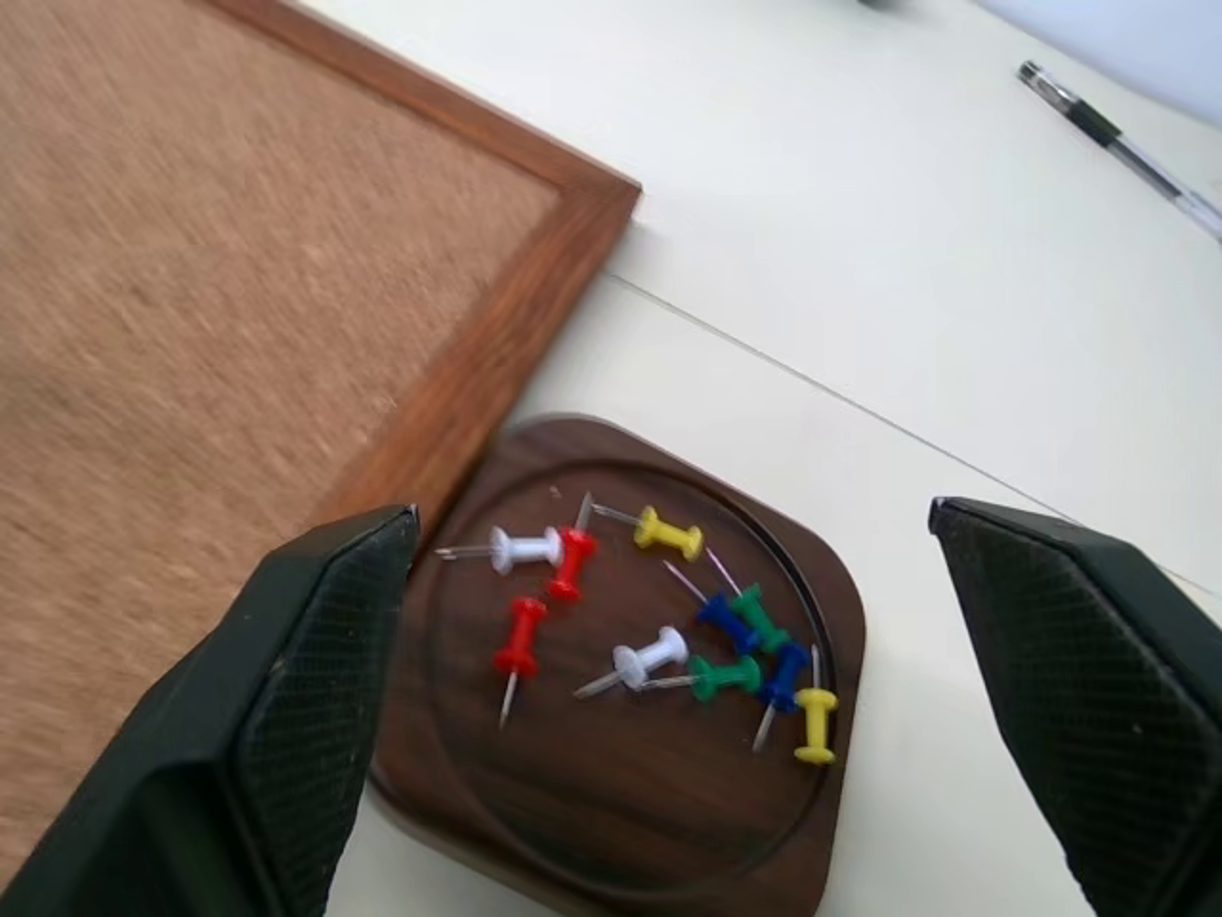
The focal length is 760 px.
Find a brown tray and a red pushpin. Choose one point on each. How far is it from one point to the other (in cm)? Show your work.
Brown tray: at (638, 820), depth: about 13.4 cm
Red pushpin: at (516, 660), depth: about 13.9 cm
Gap across the image: about 3.5 cm
Depth gap = 13.9 - 13.4 = 0.5 cm
Total distance = sqrt(gap across the image^2 + depth gap^2) = sqrt(3.5^2 + 0.5^2) = 3.5 cm
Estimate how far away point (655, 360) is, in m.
0.21
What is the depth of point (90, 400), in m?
0.13
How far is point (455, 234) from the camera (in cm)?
18.5
